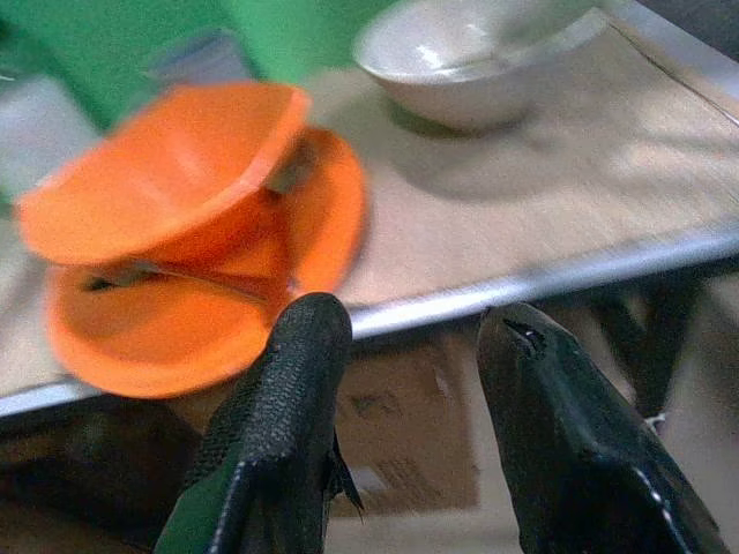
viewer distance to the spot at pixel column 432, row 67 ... 36.0 cm.
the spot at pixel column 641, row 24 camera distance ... 36.0 cm.
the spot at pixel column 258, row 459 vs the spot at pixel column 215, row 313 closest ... The spot at pixel column 258, row 459.
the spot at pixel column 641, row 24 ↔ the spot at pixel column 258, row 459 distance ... 43.3 cm.
